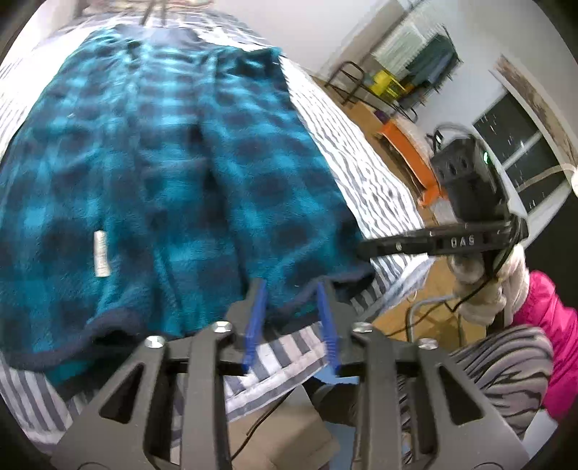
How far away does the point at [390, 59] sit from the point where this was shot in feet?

4.9 feet

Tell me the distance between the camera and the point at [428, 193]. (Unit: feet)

4.7 feet

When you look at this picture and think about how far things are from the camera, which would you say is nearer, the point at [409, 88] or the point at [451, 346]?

The point at [451, 346]

